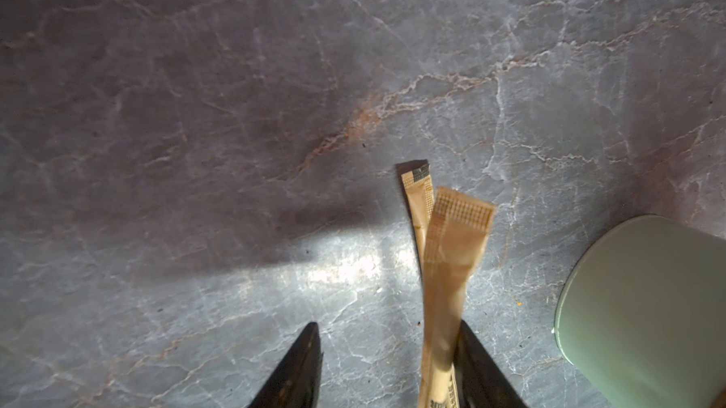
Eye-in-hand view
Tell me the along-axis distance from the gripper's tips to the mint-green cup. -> About 1.6 centimeters, forward only.
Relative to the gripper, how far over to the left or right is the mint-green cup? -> About 12.2 centimeters right, I think.
